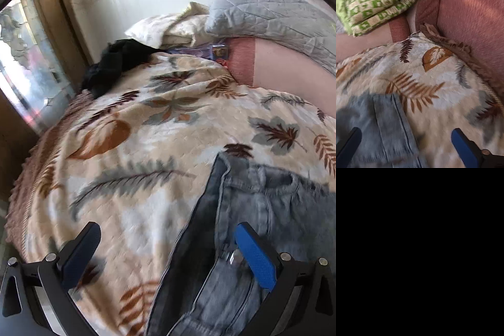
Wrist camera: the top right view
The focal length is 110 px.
**The pants at pixel <371, 131> and the green checked blanket at pixel <375, 3>: which is further from the camera? Use a full sentence.**
In this photo, of the pants at pixel <371, 131> and the green checked blanket at pixel <375, 3>, the more distant one is the green checked blanket.

**The surface at <487, 141> and the surface at <356, 28>: which is further from the camera? Use a full sentence.**
In this photo, of the surface at <487, 141> and the surface at <356, 28>, the more distant one is the surface at <356, 28>.

**The surface at <449, 9> and the surface at <345, 133>: which is further from the camera? Use a full sentence.**
In this photo, of the surface at <449, 9> and the surface at <345, 133>, the more distant one is the surface at <449, 9>.

**The surface at <406, 103> and the surface at <424, 5>: which is further from the camera? Use a full sentence.**
In this photo, of the surface at <406, 103> and the surface at <424, 5>, the more distant one is the surface at <424, 5>.

**need distance the pants at pixel <371, 131> to the green checked blanket at pixel <375, 3>
Use a full sentence.**
Measured point to point, the pants at pixel <371, 131> and the green checked blanket at pixel <375, 3> are 46.3cm apart.

**Distance, the surface at <345, 133> to the surface at <406, 103>? Use a full sentence.**
distance from the surface at <345, 133> to the surface at <406, 103> is roughly 16.1cm

**How far does the surface at <344, 123> lie from the point of view of this shot? Use a full sentence.**
By my estimate, the surface at <344, 123> is 19.2cm from the camera.

**Could you work out the distance between the surface at <344, 123> and the surface at <449, 9>? Use a full sentence.**
Between the surface at <344, 123> and the surface at <449, 9>, the distance is 60.6cm.

